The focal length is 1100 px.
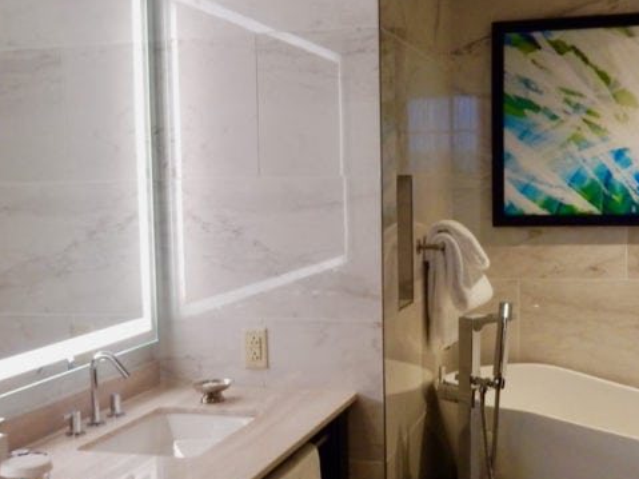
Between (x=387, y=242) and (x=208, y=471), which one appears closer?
(x=208, y=471)

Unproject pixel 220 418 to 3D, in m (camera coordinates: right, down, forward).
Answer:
(-0.26, 0.47, 2.87)

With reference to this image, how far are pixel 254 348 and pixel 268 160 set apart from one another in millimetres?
537

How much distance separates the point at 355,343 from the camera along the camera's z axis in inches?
121

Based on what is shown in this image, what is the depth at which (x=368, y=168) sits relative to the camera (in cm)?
302

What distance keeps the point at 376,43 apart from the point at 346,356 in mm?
858

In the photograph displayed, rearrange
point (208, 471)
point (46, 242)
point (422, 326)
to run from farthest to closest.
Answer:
point (422, 326) → point (46, 242) → point (208, 471)

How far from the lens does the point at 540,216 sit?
13.5 feet

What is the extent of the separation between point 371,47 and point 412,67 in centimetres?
45

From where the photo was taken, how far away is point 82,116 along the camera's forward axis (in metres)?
2.96

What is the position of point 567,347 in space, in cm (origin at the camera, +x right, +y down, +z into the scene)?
(94, 41, 416)

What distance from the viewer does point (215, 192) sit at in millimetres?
3159

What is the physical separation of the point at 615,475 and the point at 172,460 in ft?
4.73

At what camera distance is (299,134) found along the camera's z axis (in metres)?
3.07

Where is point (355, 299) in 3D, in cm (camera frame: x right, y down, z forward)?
(10, 17, 305)

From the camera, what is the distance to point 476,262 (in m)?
3.54

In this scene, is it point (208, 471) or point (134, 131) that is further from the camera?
point (134, 131)

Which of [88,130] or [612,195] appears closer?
[88,130]

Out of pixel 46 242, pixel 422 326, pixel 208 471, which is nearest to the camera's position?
pixel 208 471

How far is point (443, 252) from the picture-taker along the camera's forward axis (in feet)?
11.6

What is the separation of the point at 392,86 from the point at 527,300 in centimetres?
138

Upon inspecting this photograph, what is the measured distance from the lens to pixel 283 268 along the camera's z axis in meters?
3.11

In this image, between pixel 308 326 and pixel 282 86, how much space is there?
67 centimetres
